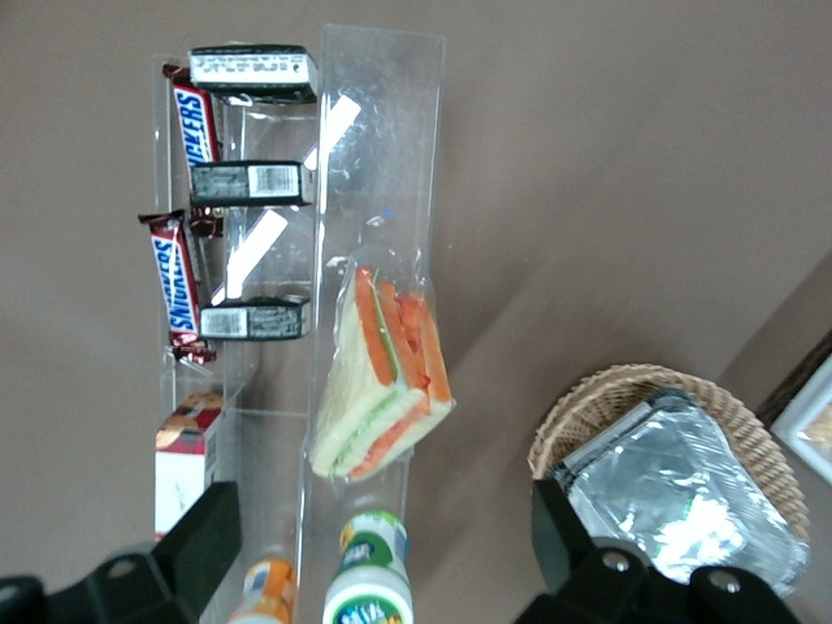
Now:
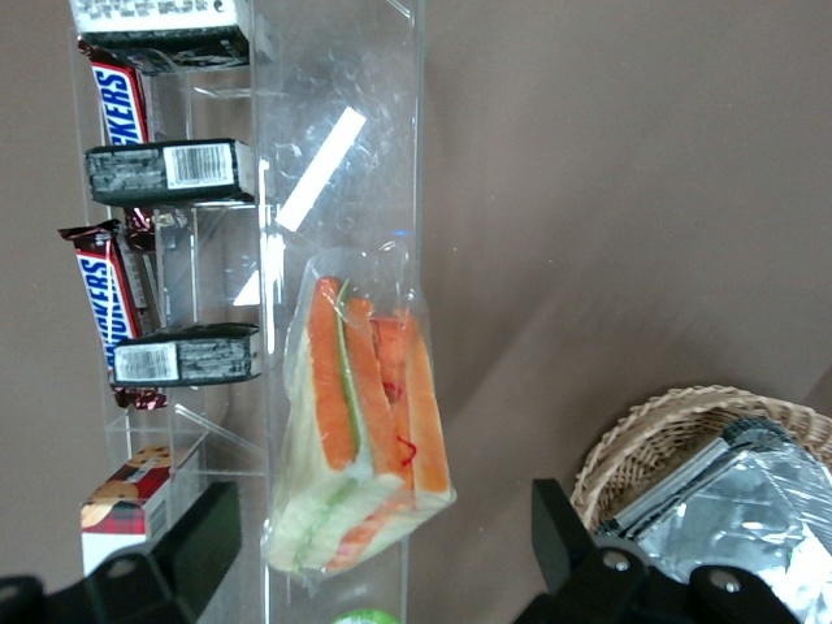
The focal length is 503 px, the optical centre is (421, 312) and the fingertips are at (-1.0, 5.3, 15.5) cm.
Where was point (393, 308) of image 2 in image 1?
[410, 291]
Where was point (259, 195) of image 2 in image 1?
[314, 203]
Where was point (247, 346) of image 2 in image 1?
[299, 313]
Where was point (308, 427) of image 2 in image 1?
[362, 362]
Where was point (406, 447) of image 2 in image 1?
[424, 378]
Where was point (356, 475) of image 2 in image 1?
[397, 388]
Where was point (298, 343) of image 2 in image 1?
[348, 311]
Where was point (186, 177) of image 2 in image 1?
[264, 188]
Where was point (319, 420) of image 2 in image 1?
[370, 358]
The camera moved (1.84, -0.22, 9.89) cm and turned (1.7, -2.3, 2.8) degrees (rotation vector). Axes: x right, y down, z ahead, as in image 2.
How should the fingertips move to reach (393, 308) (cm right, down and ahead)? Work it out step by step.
In image 1: (410, 291)
Lens distortion: small
Without the rotation = (410, 291) rotated by (-1.7, 2.3, -2.8) degrees = (430, 306)
Parallax in x = 430 − 393 = 37 px
Pixels from centre = 430 − 421 = 9 px
Depth = (focal length × move right − pixels from centre × move ahead) / parallax = (503 × 1.84 − 9 × 9.89) / 37 = (925.52 − 89.01) / 37 = 836.51 / 37 = 22.6 cm
Right of the camera = (x − centre x) × depth / focal length = (393 − 421) × 22.6 / 503 = -1.3 cm
Down from the camera = (y − centre y) × depth / focal length = (308 − 312) × 22.6 / 503 = -0.2 cm
From the fingertips = (right, down, depth) − fingertips = (-1.3, -0.2, 22.6) − (-1.0, 5.3, 15.5) = (-0.3, -5.5, 7.1) cm
Would closing now pinch that exact spot? no
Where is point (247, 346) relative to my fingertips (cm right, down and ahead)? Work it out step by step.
In image 1: (299, 313)
Lens distortion: small
Without the rotation = (299, 313) rotated by (-1.7, 2.3, -2.8) degrees = (321, 333)
Parallax in x = 321 − 247 = 74 px
Pixels from centre = 321 − 421 = -100 px
Depth = (focal length × move right − pixels from centre × move ahead) / parallax = (503 × 1.84 − (-100) × 9.89) / 74 = (925.52 − (-989)) / 74 = 1914.52 / 74 = 25.9 cm
Right of the camera = (x − centre x) × depth / focal length = (247 − 421) × 25.9 / 503 = -9.0 cm
Down from the camera = (y − centre y) × depth / focal length = (346 − 312) × 25.9 / 503 = 1.8 cm
From the fingertips = (right, down, depth) − fingertips = (-9.0, 1.8, 25.9) − (-1.0, 5.3, 15.5) = (-8.0, -3.5, 10.4) cm
Would closing now pinch that exact spot? no
